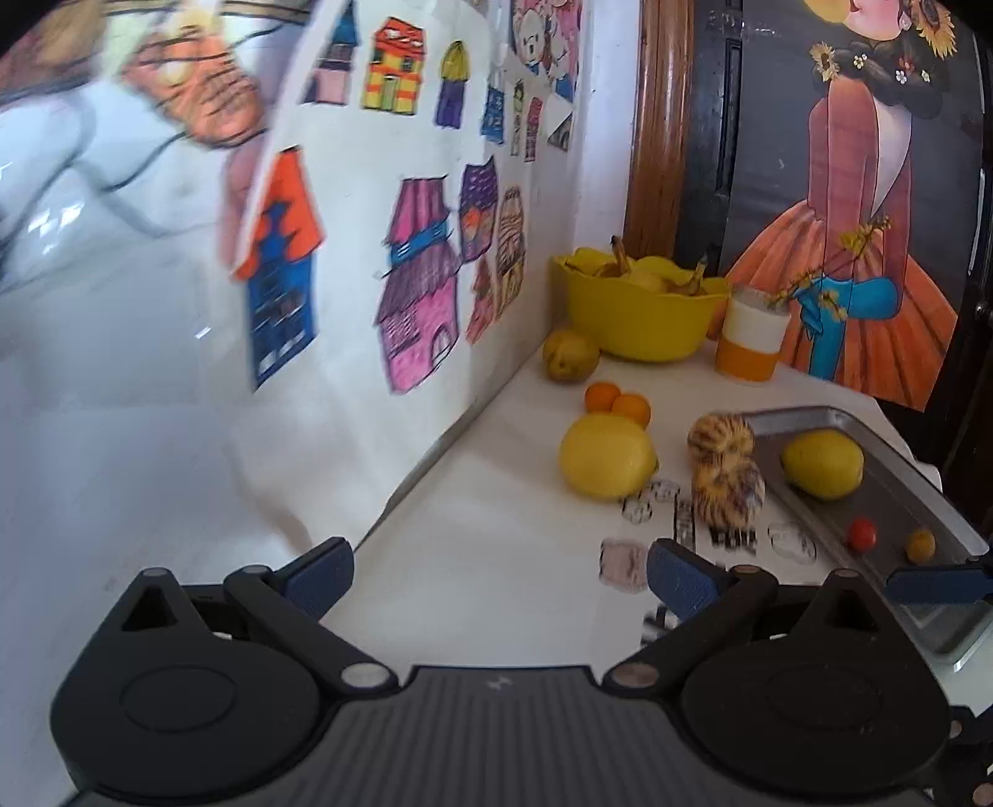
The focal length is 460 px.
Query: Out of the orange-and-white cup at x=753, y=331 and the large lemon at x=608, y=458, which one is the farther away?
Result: the orange-and-white cup
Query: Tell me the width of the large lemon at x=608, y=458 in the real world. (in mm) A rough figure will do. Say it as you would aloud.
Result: sixty-three millimetres
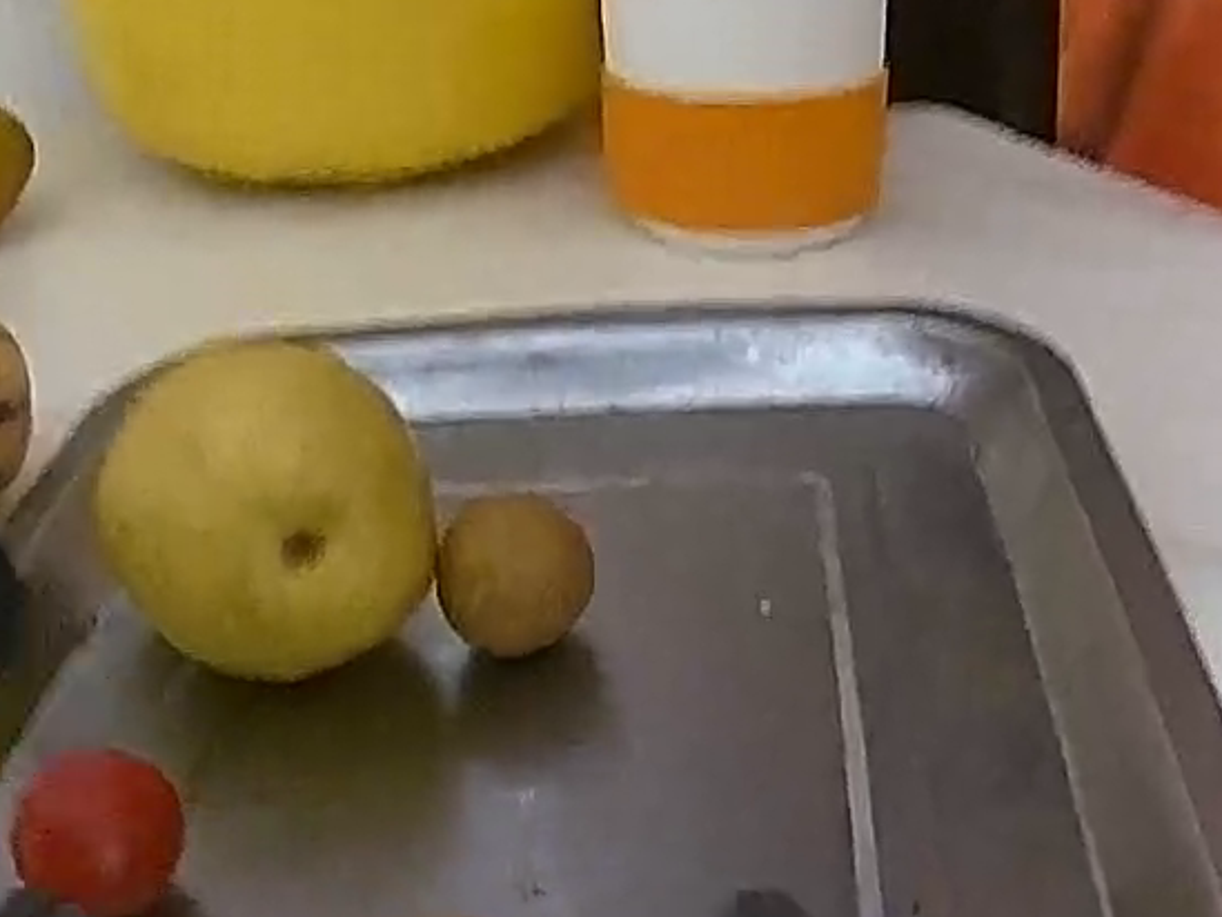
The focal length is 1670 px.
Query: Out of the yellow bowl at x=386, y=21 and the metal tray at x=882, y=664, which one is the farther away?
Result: the yellow bowl
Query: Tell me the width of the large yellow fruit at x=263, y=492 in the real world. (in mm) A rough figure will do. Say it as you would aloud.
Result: fifty millimetres
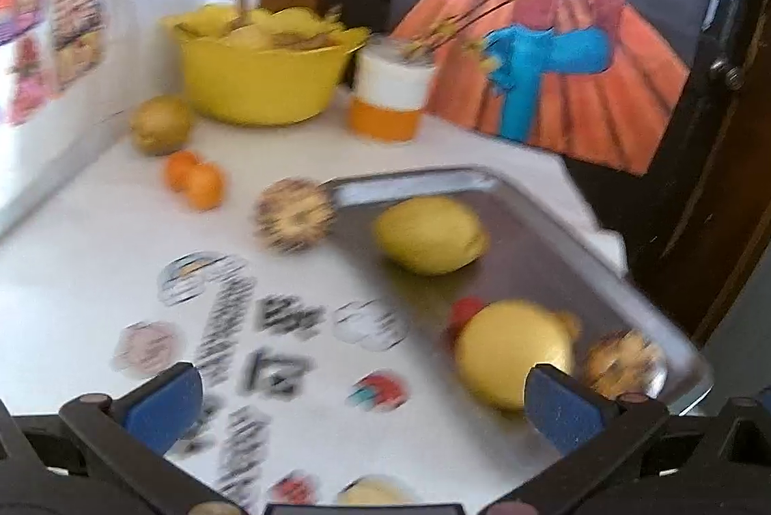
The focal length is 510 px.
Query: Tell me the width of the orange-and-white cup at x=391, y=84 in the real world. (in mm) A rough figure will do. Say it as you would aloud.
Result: seventy-seven millimetres
